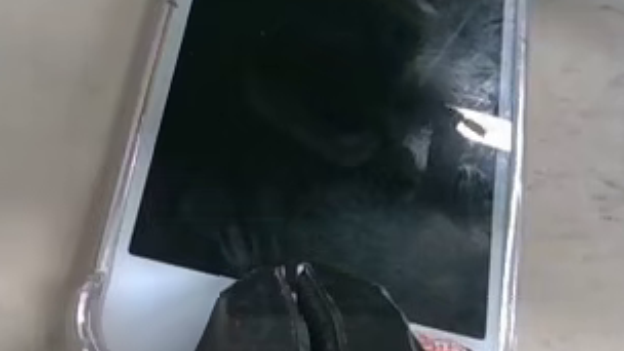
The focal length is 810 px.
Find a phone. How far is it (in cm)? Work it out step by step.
Pixel: (331, 111)
Endpoints: (153, 72), (520, 110)
Span in the image = √((520 - 153)² + (110 - 72)²) = 369 px
True span ≈ 5.5 cm
Distance = focal length × true span / span in the image = 810 × 5.5 / 369 = 12.1 cm
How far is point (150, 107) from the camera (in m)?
0.110
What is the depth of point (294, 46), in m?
0.116
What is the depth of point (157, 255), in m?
0.103
